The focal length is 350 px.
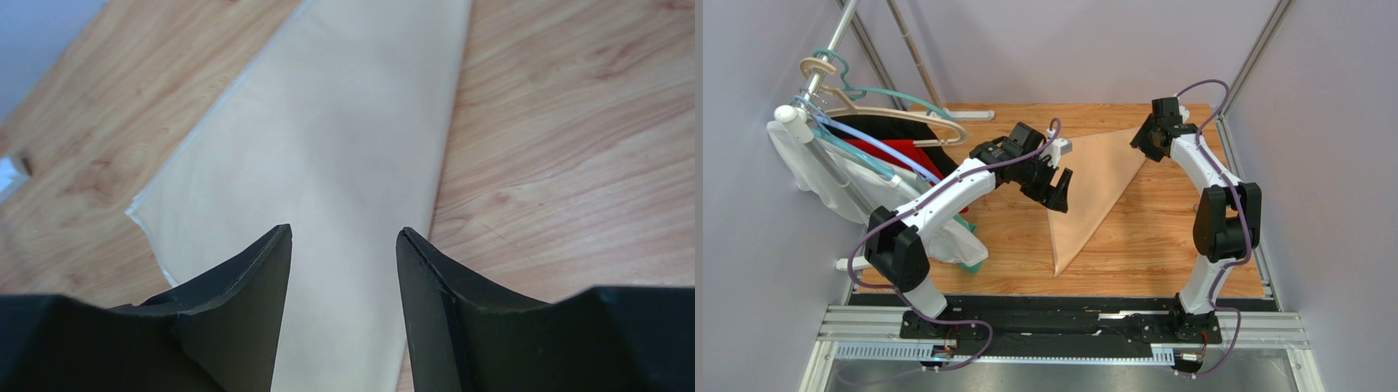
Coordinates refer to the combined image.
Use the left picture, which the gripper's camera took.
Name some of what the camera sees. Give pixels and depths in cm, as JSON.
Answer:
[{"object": "cloth", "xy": [327, 139], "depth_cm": 29.5}]

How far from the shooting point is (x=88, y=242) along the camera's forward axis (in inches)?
18.04

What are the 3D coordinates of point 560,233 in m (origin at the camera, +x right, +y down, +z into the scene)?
(0.149, 0.027, 0.239)

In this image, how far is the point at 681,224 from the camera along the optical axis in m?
0.212

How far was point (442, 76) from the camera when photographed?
0.248 metres

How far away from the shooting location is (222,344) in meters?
0.069

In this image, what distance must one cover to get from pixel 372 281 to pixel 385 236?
0.144 feet

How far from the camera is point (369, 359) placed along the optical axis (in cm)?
31.9

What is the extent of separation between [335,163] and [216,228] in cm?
15.5

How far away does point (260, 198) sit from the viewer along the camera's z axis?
1.092 feet

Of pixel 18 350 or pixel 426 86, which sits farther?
pixel 426 86

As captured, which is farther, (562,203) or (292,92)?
(292,92)

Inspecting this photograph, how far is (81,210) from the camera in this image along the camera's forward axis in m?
0.450

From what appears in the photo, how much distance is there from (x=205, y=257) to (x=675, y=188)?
1.292 ft

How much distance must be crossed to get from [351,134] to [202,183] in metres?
0.172

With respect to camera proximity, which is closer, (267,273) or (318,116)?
(267,273)

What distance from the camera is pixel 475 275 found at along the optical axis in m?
0.093

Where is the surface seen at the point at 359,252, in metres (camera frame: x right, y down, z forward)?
(0.015, 0.050, 0.302)
